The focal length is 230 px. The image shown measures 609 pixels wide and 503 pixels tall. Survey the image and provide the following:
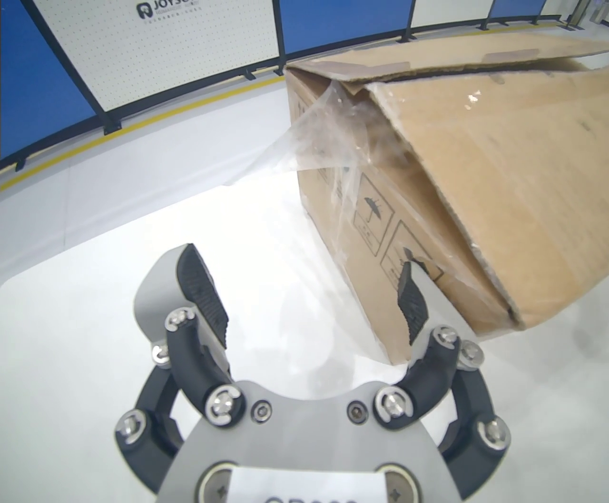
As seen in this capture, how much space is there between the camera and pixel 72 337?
238mm

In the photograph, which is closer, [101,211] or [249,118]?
[101,211]

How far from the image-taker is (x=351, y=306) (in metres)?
0.244

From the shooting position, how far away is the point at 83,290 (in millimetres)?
265

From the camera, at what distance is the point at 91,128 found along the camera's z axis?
156.0 cm

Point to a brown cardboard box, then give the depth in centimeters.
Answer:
(476,167), 9.1 centimeters

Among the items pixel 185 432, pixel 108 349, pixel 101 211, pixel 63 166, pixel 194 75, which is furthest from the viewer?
pixel 194 75

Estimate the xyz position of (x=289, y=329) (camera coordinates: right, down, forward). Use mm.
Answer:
(-20, 81, 235)

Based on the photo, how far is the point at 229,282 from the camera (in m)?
0.265

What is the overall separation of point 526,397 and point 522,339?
0.056m

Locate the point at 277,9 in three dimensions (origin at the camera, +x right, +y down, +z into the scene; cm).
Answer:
(-25.3, -185.2, 162.4)

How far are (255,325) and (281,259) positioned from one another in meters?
0.082

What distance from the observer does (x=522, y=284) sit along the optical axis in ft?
0.241

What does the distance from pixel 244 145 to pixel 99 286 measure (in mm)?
1396

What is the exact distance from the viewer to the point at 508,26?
2.727 meters

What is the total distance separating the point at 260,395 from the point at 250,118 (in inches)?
73.89

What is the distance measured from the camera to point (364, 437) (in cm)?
5.6
